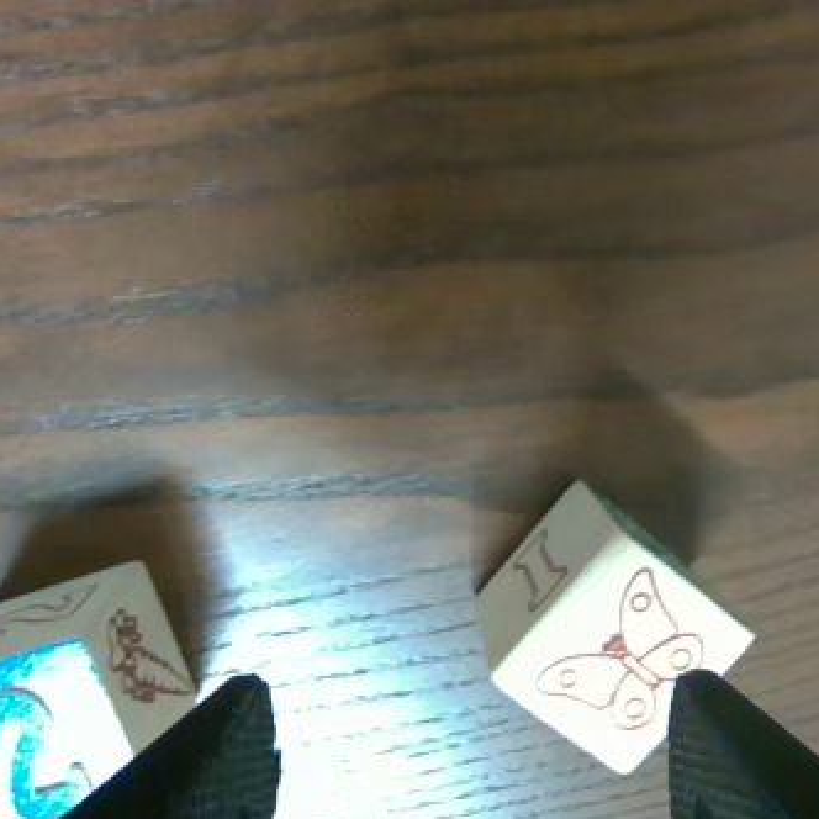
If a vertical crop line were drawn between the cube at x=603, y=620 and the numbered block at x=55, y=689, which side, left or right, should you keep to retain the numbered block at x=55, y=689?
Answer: left
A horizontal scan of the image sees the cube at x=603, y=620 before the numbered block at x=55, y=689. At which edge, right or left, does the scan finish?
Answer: left
